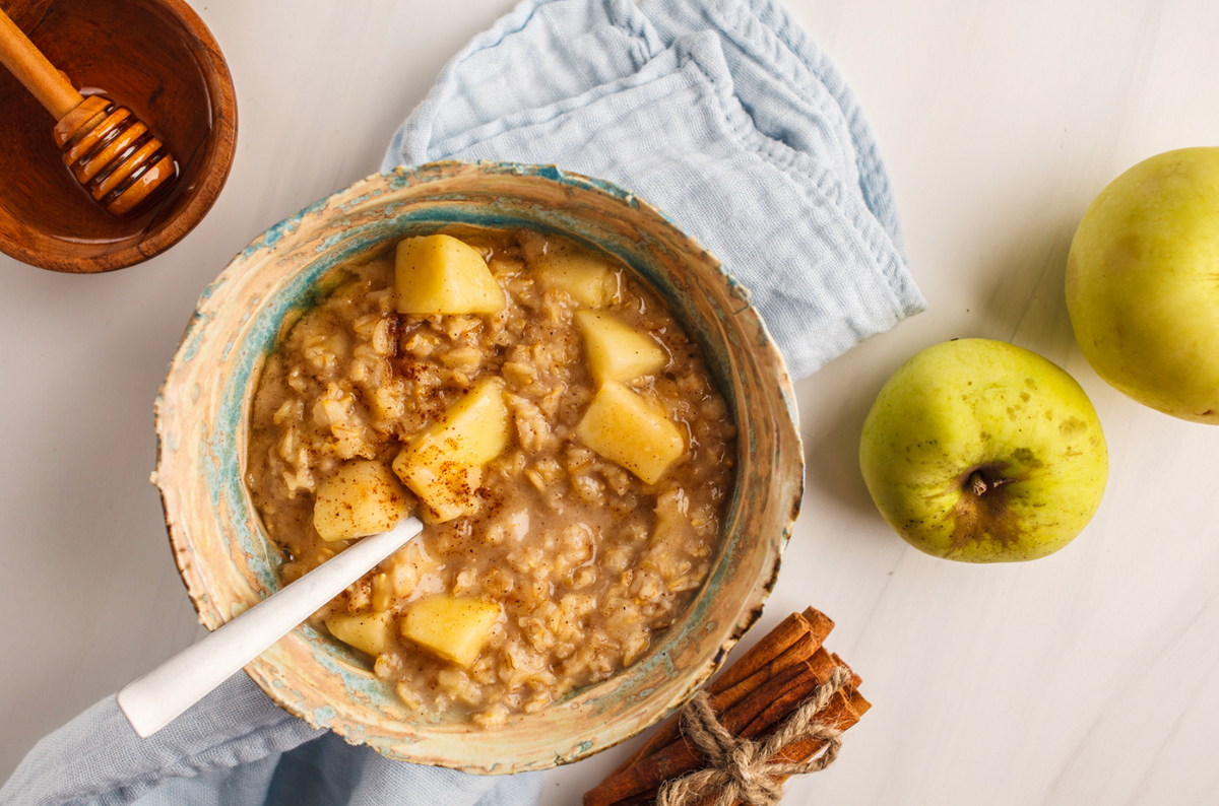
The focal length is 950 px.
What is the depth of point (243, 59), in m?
0.319
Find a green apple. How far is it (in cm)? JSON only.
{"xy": [983, 453], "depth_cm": 29.3}
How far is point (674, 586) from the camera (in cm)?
27.4
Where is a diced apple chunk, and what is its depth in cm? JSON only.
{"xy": [456, 452], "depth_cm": 25.7}
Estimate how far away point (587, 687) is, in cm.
27.6
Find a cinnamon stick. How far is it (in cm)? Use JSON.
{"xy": [750, 671], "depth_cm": 31.6}
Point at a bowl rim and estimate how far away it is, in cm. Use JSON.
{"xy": [573, 181], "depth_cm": 24.5}
